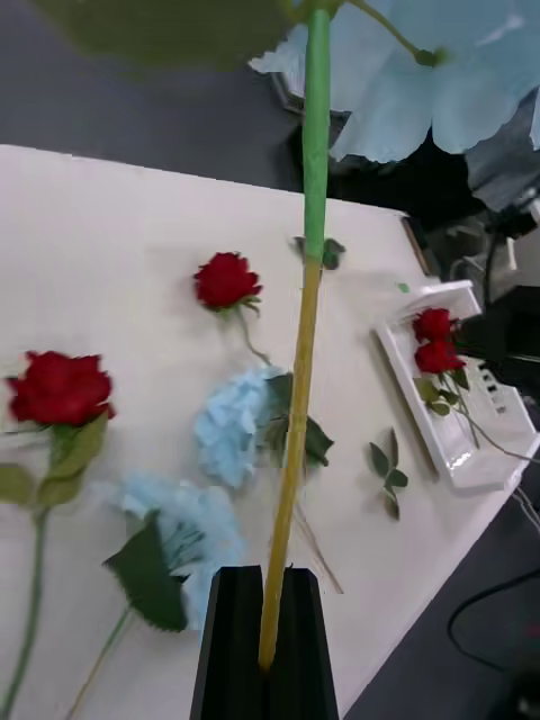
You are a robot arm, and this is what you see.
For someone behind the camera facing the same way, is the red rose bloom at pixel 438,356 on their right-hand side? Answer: Yes
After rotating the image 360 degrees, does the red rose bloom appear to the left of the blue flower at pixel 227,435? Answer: No
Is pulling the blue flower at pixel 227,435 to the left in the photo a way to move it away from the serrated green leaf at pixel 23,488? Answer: No
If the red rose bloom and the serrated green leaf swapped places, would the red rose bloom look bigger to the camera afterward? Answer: Yes
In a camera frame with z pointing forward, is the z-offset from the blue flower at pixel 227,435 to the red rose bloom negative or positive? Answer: Positive
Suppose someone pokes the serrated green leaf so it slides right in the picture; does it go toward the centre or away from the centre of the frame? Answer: Toward the centre
